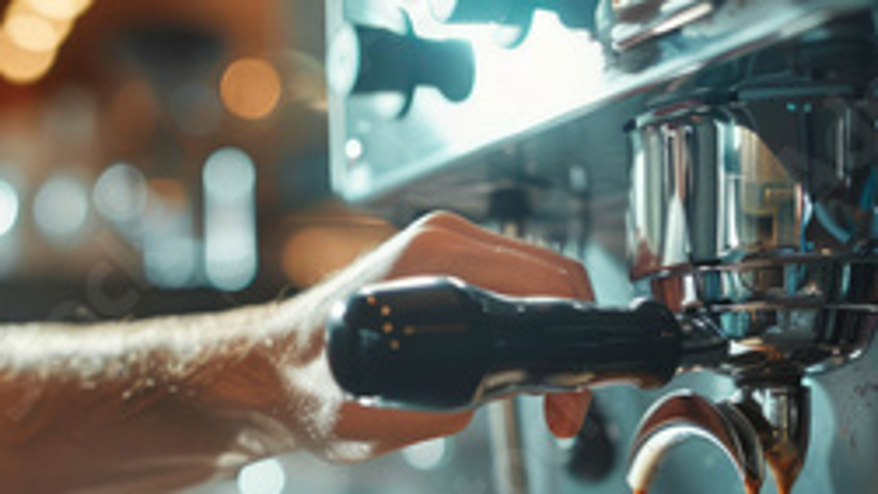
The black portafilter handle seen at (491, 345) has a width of 31mm.
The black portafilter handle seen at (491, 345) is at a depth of 756mm.
